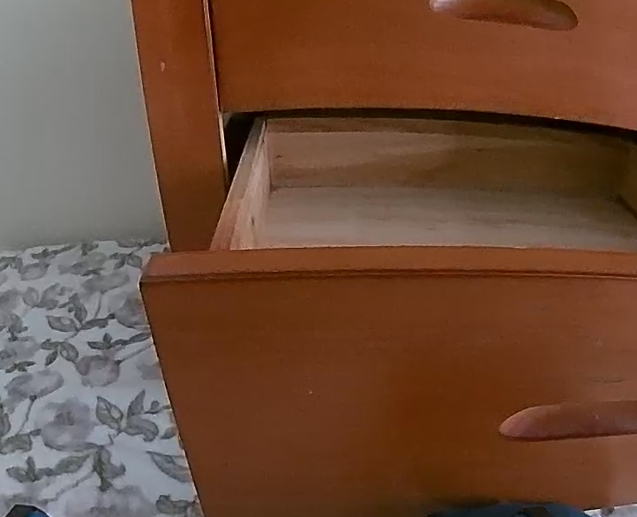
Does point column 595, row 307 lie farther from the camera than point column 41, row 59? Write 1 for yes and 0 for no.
0
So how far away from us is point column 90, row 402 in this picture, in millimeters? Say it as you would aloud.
Four hundred eighty-five millimetres
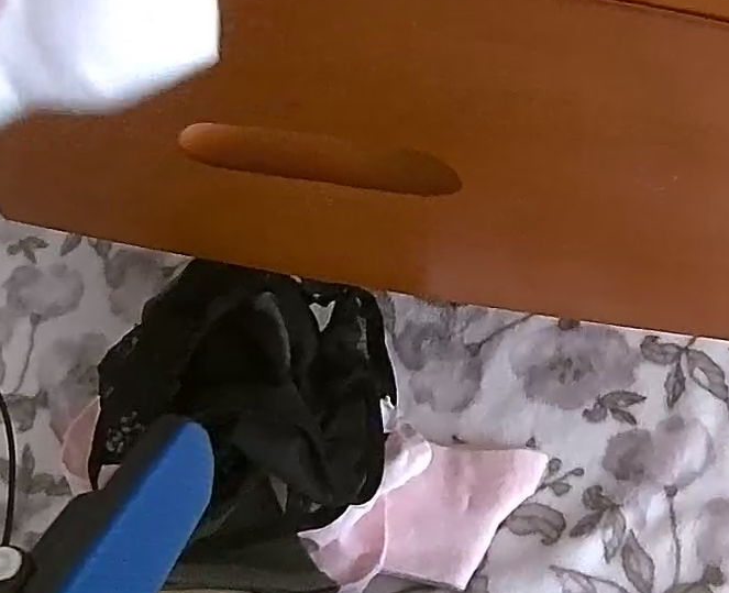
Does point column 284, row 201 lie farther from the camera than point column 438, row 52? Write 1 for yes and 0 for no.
1
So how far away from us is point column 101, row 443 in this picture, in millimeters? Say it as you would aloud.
Three hundred eleven millimetres
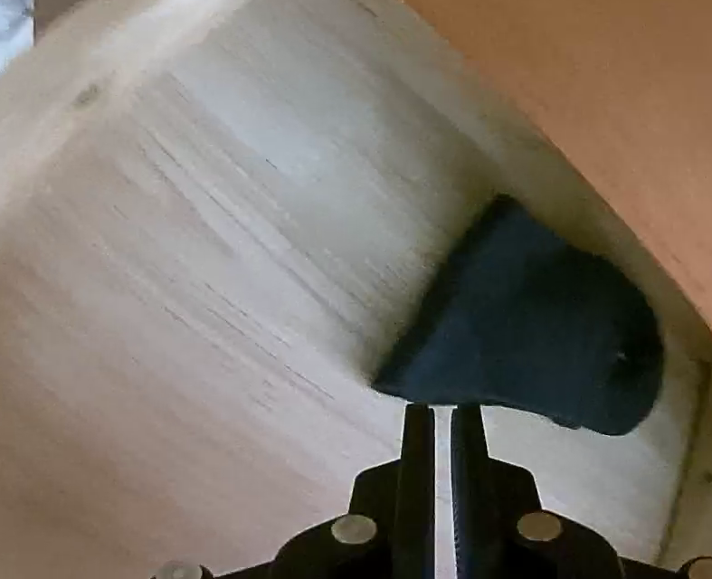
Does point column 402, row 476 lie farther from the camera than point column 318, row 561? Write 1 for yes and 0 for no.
1
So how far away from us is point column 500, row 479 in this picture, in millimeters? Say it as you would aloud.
Ninety-two millimetres
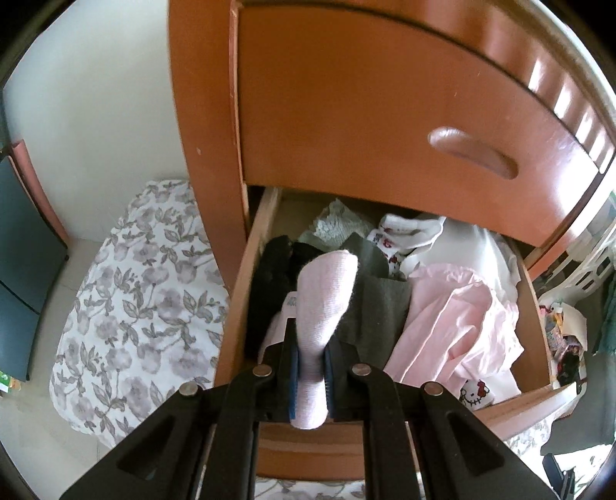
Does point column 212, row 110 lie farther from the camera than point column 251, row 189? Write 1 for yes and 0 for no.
0
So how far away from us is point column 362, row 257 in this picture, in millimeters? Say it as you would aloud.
One hundred eighty-seven millimetres
